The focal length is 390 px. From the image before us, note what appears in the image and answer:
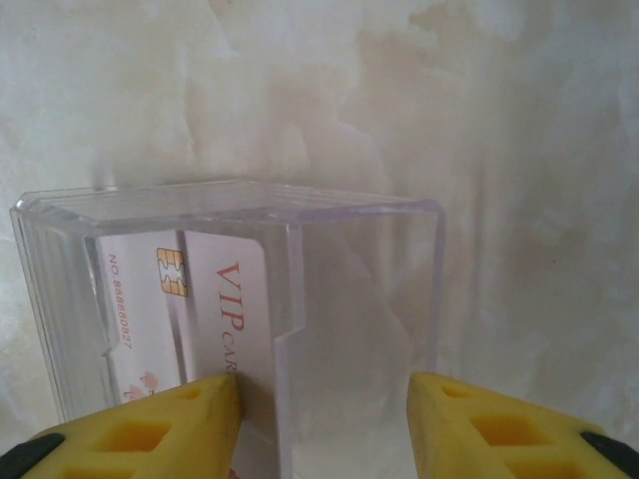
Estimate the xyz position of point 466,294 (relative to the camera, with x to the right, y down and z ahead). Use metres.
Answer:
(0.058, 0.020, 0.154)

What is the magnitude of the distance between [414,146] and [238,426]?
10.2 centimetres

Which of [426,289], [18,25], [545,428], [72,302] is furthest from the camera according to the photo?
[426,289]

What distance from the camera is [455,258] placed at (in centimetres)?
14.9

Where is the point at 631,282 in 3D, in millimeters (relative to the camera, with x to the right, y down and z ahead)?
(136, 17, 170)

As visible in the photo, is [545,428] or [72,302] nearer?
[545,428]

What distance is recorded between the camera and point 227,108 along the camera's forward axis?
0.119m

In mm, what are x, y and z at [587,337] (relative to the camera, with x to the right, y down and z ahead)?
(119, 42, 173)

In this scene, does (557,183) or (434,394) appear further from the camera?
(557,183)

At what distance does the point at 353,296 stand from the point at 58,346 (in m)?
0.100

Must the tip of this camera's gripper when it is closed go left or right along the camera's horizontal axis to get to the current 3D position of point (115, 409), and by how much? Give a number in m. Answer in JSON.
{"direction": "left", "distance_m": 0.038}

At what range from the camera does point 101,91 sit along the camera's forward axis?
111 mm

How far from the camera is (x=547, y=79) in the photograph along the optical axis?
0.453 ft

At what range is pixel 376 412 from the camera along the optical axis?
0.159 metres

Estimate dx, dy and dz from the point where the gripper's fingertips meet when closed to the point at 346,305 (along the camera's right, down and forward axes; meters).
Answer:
(0.009, -0.013, 0.051)

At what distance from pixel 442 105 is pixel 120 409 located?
0.126 metres

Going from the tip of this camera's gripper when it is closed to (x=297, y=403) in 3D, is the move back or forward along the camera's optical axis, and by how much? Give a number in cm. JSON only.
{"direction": "forward", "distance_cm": 5.7}

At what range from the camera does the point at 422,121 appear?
0.436 feet

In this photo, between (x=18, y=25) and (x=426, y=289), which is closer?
(x=18, y=25)

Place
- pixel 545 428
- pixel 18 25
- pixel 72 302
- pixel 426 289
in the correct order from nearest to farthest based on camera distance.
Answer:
pixel 545 428, pixel 18 25, pixel 72 302, pixel 426 289

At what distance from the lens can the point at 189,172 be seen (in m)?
0.122

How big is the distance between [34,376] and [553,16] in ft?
0.695

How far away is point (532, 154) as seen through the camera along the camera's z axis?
144 millimetres

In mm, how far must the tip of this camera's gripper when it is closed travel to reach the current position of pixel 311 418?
69

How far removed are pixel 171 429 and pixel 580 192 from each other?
16.3 centimetres

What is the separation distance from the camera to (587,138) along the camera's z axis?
14.7 centimetres

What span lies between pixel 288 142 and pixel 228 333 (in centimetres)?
6.4
